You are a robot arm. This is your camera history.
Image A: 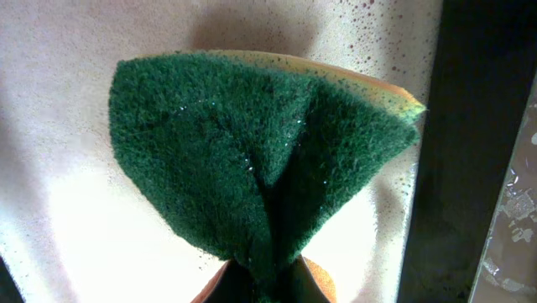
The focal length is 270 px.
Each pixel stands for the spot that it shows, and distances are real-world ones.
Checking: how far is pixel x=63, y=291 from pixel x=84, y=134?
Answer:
7.9 cm.
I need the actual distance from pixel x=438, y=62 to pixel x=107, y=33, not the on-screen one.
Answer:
11.6 cm.
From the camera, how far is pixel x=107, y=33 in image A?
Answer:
8.9 cm.
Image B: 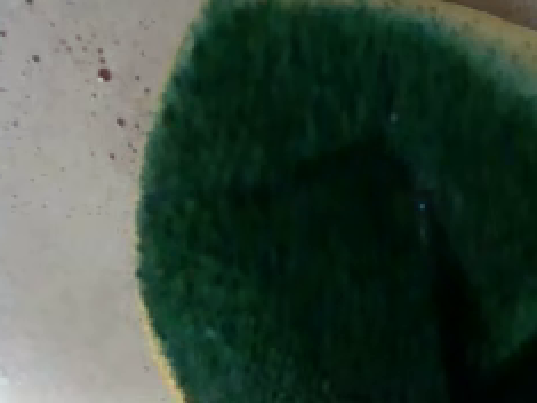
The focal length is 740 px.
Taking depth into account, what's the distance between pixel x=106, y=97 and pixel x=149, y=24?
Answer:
1.1 cm.
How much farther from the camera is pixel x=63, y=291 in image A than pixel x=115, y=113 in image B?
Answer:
2.9 cm.
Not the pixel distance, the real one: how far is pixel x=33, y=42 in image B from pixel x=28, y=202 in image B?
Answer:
2.0 cm.
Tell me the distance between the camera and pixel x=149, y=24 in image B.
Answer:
9.1 cm.
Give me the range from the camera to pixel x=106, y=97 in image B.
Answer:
9.5 cm.
